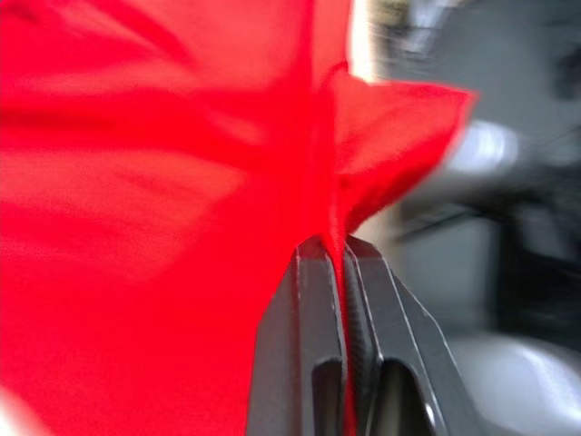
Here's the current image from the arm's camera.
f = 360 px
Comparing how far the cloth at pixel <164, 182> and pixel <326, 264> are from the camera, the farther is the cloth at pixel <164, 182>.
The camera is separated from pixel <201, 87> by 7.4 inches.
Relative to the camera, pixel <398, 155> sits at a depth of 3.7 inches.
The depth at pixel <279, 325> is 2.5 inches.
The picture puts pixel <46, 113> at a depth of 7.0 inches.
